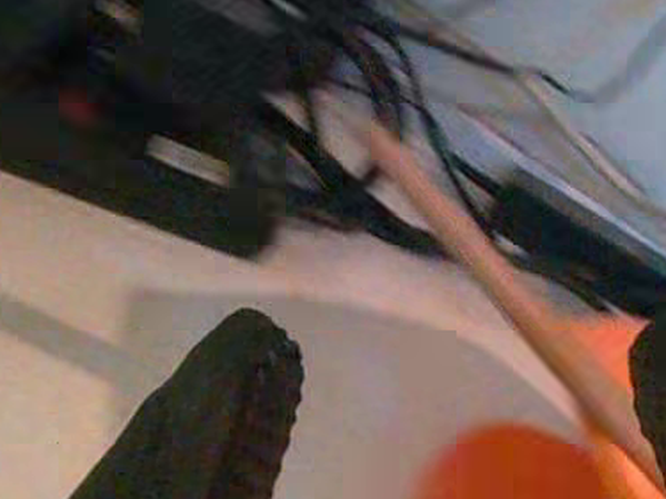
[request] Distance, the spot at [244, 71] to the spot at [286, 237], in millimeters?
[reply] Roughly 78 millimeters.
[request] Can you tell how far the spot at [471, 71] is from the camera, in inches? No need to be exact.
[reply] 19 inches or so.
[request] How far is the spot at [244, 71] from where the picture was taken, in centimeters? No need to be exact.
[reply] Somewhere near 24 centimeters.
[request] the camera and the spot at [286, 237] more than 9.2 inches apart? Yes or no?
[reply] yes
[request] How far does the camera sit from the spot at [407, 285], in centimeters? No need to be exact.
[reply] Estimated at 31 centimeters.
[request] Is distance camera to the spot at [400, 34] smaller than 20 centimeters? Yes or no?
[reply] no
